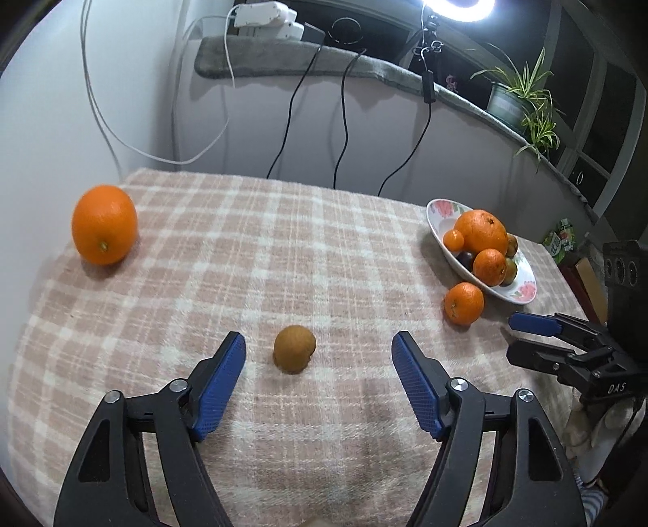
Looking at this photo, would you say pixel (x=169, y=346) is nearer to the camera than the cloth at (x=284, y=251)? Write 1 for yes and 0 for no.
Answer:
1
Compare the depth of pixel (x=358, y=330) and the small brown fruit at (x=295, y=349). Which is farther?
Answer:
Pixel (x=358, y=330)
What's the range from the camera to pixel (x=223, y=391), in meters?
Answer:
~0.085 meters
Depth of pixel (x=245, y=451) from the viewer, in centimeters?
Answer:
~10.0 centimeters
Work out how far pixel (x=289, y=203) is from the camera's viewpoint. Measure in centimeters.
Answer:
~26.0 centimeters
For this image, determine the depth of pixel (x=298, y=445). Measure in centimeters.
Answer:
~11.0 centimeters
